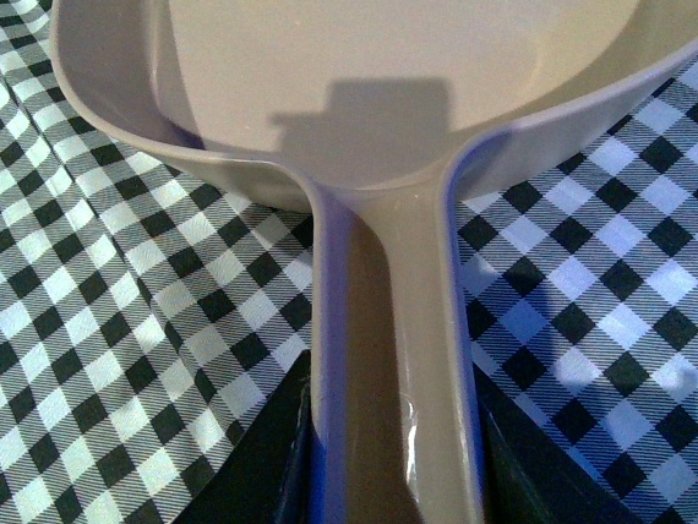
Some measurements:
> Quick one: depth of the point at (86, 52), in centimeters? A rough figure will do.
16 centimeters.
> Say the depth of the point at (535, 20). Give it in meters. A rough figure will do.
0.17 meters.
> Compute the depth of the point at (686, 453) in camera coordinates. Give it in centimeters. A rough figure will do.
14 centimeters.
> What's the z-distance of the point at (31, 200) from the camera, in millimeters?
201 millimeters.
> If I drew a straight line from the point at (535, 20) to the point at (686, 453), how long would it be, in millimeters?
146 millimeters.
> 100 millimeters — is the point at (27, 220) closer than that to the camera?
No.
